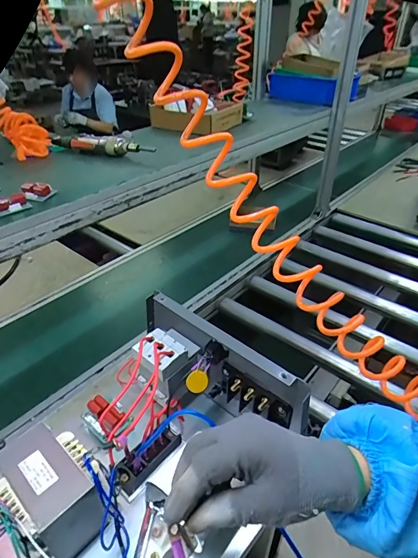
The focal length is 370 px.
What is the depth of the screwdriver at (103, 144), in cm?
88.8
